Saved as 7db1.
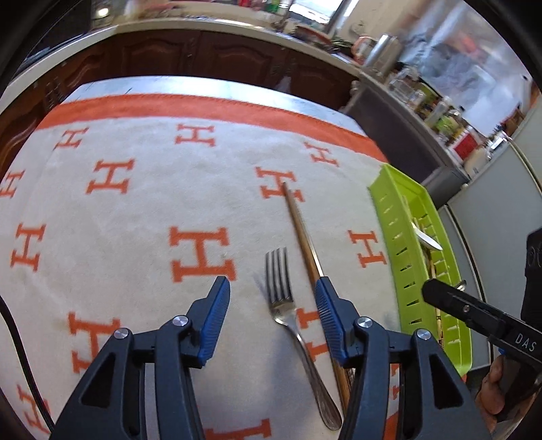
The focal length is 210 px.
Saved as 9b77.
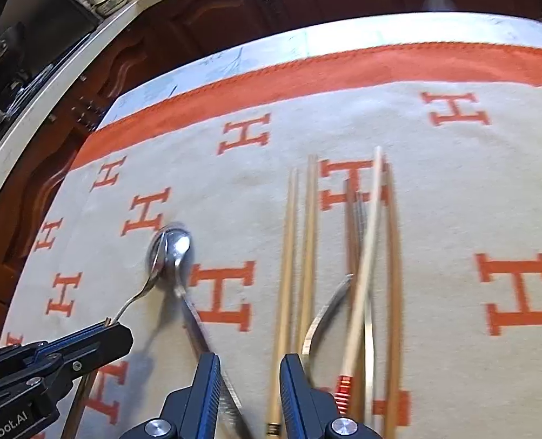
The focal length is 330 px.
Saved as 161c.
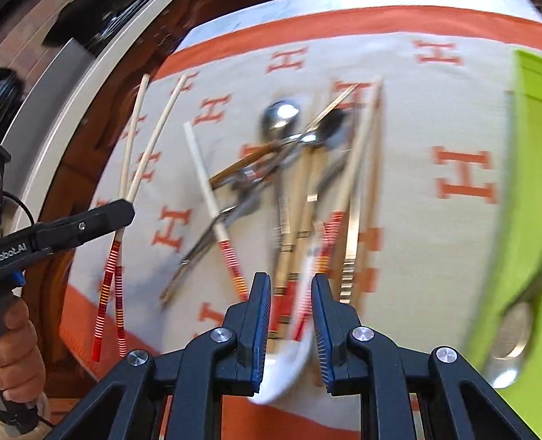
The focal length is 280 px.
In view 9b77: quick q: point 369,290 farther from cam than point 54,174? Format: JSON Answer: {"result": false}
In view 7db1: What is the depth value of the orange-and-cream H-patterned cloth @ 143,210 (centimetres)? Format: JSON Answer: {"result_cm": 14.7}
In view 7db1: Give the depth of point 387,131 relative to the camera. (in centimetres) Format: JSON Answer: {"result_cm": 65.8}
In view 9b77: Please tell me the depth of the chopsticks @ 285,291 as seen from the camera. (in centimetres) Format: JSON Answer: {"result_cm": 17.6}
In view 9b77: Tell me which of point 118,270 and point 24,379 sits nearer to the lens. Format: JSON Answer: {"result": "point 24,379"}
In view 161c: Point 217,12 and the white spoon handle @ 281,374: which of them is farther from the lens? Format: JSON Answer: {"result": "point 217,12"}
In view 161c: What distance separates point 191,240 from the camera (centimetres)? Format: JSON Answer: {"result_cm": 25.1}
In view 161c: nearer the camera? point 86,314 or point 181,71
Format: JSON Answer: {"result": "point 86,314"}
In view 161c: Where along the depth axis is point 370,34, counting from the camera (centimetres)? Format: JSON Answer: {"result_cm": 25.1}
